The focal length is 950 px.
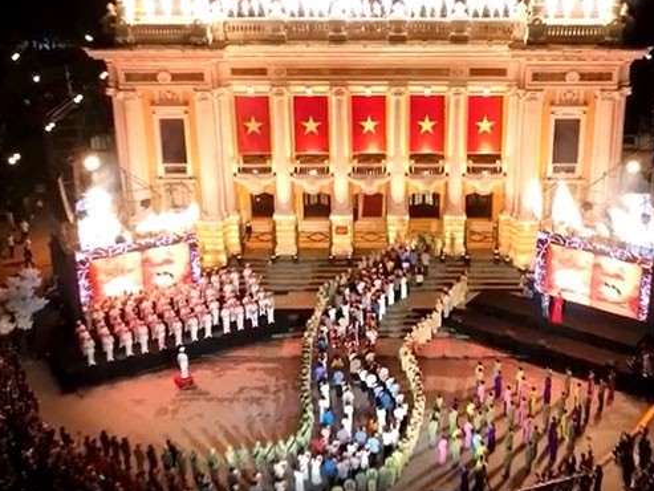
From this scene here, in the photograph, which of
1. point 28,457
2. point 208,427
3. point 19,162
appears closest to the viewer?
point 28,457

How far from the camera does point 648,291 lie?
31382mm

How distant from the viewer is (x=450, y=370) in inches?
1251

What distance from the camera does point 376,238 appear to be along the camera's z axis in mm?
39509

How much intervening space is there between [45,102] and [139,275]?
20.1m

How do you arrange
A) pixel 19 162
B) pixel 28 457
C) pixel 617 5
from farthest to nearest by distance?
pixel 19 162 > pixel 617 5 > pixel 28 457

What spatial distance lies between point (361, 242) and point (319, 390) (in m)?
11.6

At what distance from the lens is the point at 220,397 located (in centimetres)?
3072

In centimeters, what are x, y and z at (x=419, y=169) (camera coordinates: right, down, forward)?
(373, -306, 3793)

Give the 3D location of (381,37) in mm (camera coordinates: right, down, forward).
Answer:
(2075, -7903, 36012)

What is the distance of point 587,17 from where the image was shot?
115 ft

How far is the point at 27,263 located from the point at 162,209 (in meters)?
6.03

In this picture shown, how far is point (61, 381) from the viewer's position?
31.6 meters

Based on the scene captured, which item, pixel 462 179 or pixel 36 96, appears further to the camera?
pixel 36 96

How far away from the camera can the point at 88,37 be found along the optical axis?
55548 mm

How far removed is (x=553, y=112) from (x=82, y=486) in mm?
22662

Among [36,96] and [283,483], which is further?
[36,96]

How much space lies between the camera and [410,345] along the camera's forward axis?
32.0 meters

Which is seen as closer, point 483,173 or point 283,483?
point 283,483

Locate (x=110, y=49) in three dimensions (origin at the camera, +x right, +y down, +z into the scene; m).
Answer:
(-7.99, -7.25, 35.63)

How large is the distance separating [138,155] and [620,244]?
61.1 ft

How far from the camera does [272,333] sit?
114 feet

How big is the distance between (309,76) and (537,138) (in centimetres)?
920
